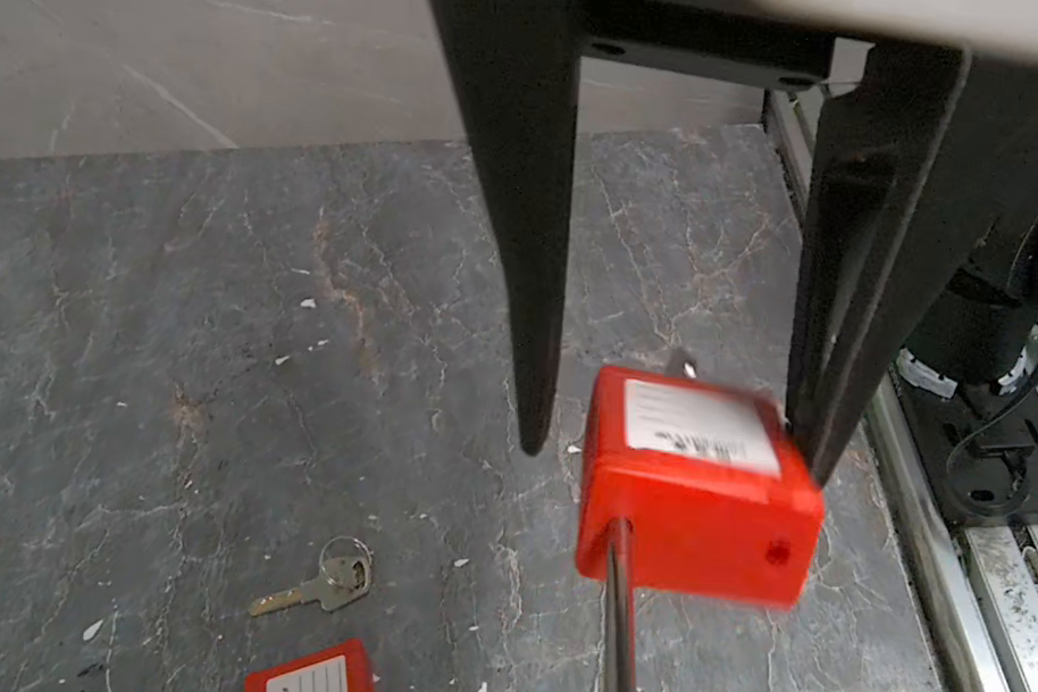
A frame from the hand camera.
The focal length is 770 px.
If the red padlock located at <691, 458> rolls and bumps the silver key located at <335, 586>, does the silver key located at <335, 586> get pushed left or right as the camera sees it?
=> left
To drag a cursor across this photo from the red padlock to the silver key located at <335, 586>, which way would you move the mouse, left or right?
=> left
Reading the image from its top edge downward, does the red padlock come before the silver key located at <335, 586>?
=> yes
